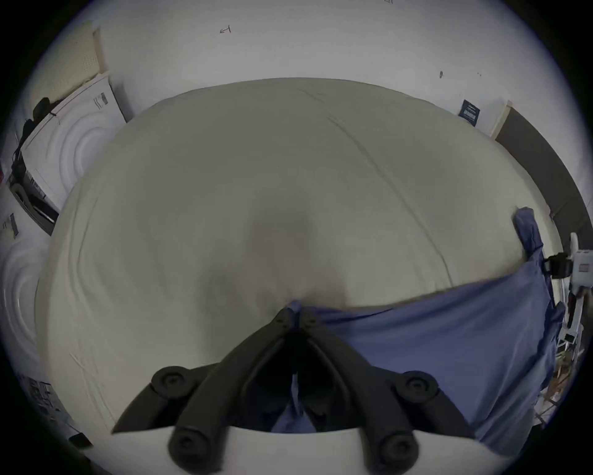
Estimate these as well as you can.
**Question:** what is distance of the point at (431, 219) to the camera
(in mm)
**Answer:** about 147 millimeters

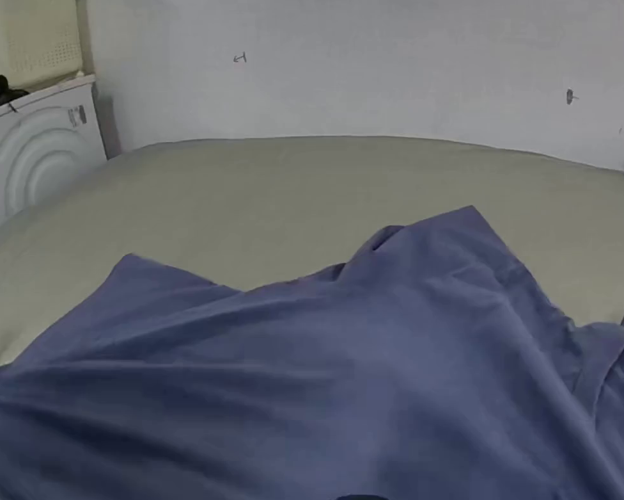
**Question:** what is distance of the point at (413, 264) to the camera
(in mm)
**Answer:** about 291 millimeters

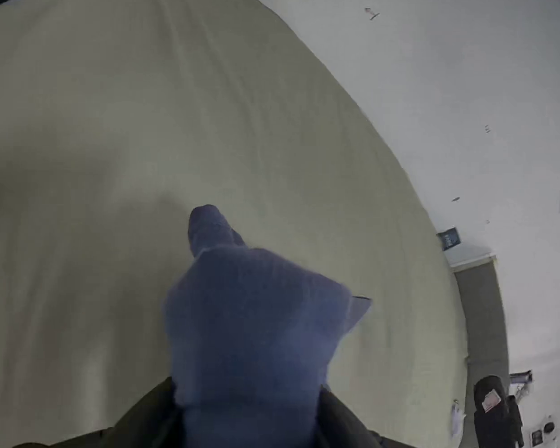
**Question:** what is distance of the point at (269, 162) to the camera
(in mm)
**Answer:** about 281 millimeters

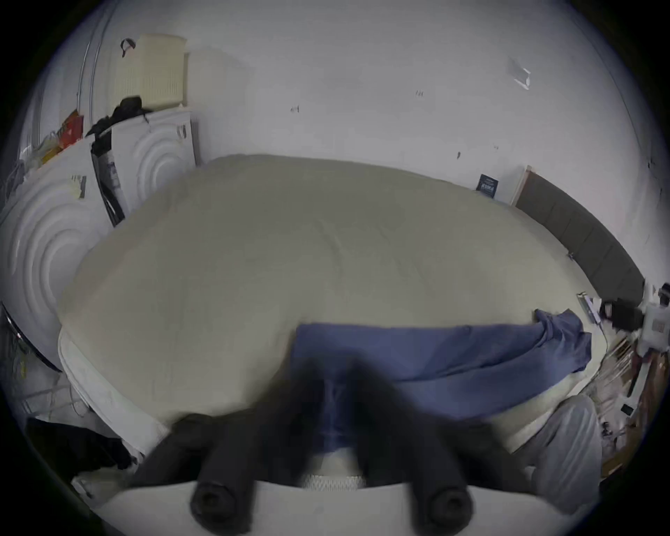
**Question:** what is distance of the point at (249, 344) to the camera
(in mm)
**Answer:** about 220 millimeters

